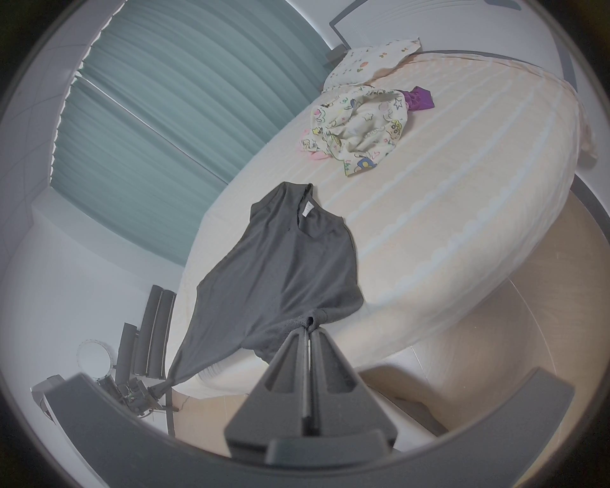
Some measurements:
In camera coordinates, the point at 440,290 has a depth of 16.4 cm.
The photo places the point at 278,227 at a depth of 40.7 cm.
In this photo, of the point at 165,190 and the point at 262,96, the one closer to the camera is the point at 262,96.
